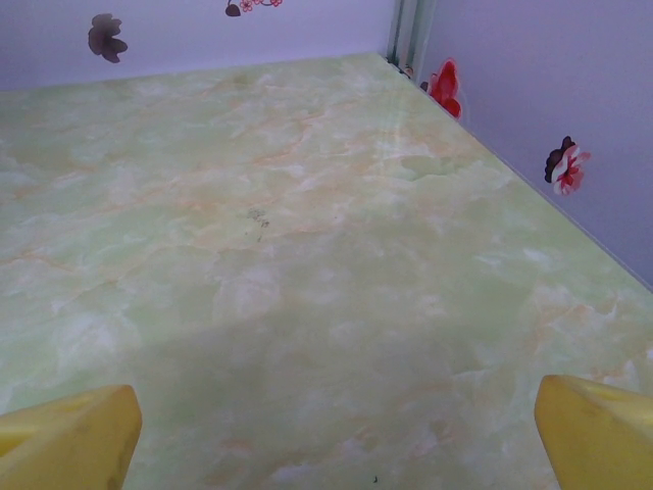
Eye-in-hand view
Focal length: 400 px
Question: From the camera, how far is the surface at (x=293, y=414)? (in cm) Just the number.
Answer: 15.9

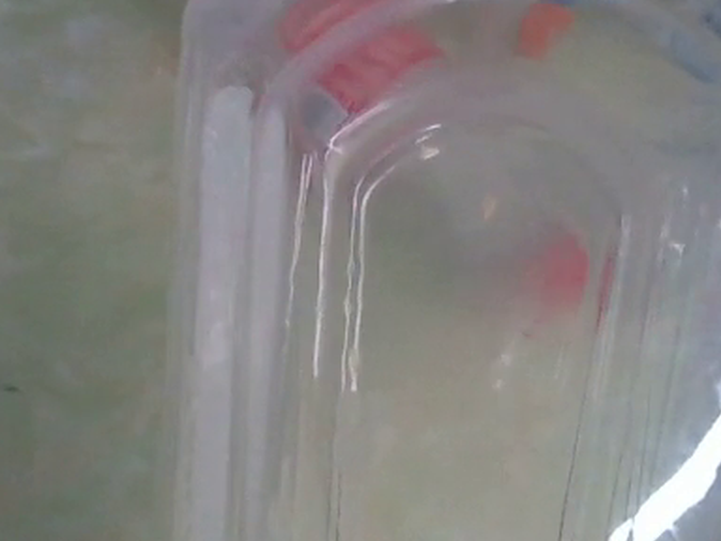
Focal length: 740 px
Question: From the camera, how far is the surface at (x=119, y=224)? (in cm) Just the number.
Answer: 26.4

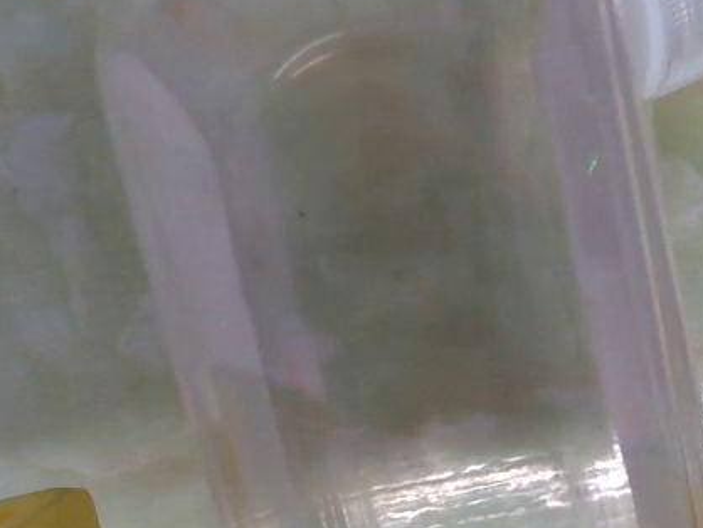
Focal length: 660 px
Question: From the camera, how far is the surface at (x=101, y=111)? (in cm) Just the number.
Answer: 12.7

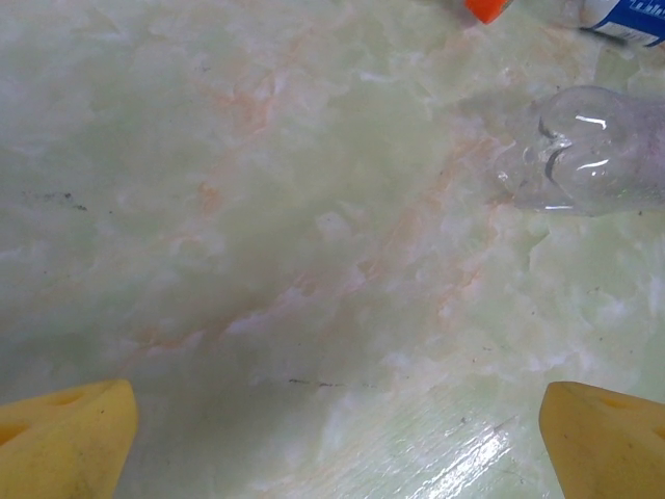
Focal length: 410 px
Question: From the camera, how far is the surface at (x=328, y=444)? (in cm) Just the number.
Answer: 16.2

